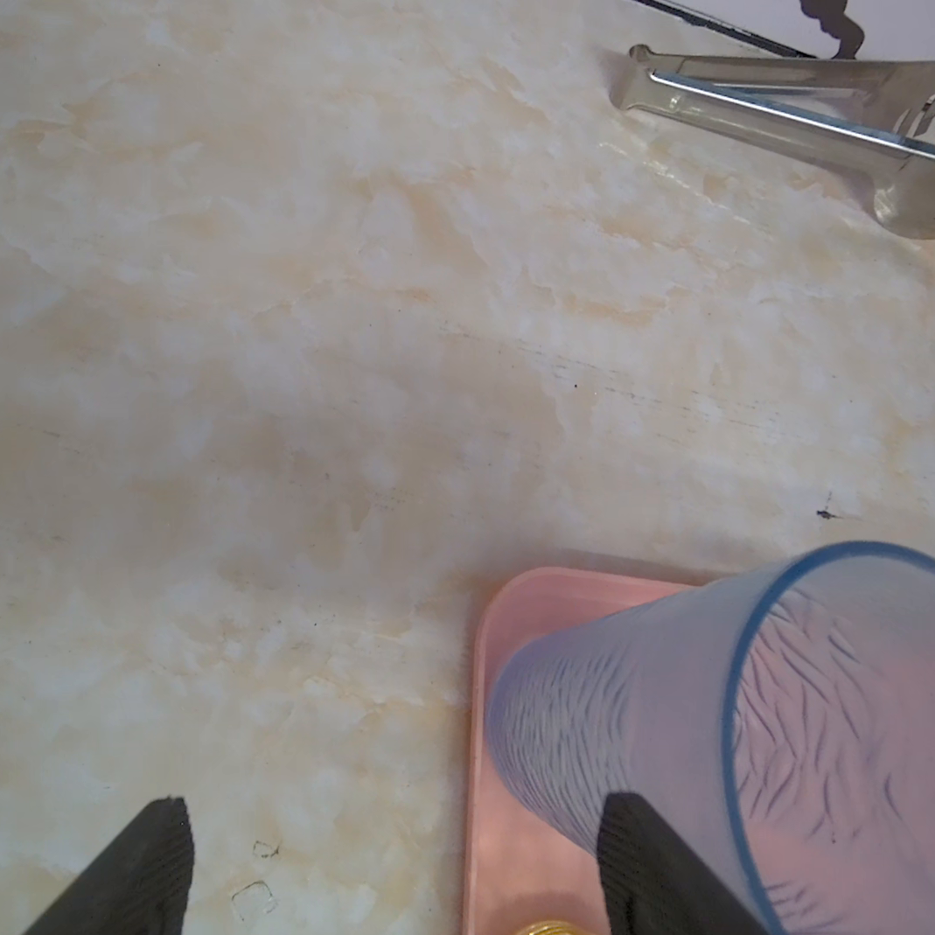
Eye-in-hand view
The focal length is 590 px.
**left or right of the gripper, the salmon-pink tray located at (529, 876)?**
The answer is right.

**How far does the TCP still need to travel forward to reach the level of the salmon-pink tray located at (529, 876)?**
0.075 meters or so.

